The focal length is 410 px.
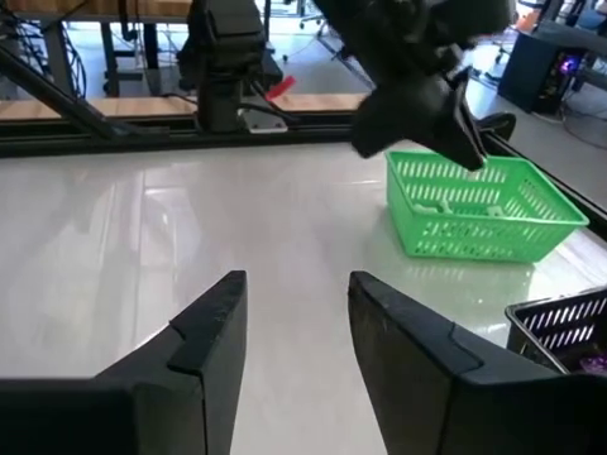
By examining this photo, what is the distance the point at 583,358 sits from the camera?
0.31 metres

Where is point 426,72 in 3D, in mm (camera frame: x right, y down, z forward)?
(88, -112, 303)

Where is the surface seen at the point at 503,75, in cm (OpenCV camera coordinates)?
(157.4, -120.5, 336.0)

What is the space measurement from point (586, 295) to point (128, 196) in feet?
1.30

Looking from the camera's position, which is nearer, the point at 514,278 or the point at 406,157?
the point at 514,278

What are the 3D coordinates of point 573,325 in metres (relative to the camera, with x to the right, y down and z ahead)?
(0.187, 0.068, 0.302)

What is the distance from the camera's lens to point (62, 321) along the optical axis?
27.9cm

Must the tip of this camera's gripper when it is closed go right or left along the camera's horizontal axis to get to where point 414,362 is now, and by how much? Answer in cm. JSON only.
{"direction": "right", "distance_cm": 1.8}

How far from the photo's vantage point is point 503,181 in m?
0.45

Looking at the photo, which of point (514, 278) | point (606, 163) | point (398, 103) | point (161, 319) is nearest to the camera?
point (398, 103)

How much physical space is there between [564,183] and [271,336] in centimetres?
40.9

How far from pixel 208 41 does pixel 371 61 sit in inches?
8.02

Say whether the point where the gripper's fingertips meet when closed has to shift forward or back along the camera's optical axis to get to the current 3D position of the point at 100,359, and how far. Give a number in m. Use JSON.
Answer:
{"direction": "forward", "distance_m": 0.151}

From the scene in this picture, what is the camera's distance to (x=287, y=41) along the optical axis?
376.5 cm

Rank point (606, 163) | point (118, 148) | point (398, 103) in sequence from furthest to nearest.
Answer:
point (606, 163) > point (118, 148) > point (398, 103)

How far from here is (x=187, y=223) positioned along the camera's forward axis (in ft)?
1.27

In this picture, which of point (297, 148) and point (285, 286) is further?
point (297, 148)

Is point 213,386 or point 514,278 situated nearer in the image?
point 213,386

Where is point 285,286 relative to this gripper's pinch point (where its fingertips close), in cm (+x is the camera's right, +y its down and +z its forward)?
(-1.7, 3.0, 22.7)

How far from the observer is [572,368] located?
300 mm

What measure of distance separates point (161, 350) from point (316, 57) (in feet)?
12.50

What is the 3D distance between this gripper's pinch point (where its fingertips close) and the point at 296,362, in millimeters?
186

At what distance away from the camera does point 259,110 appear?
1.745 ft

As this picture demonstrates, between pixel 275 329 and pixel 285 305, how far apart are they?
0.03 meters

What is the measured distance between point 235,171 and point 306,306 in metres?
0.21

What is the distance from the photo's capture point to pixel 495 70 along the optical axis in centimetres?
371.6

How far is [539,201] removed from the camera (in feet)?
1.34
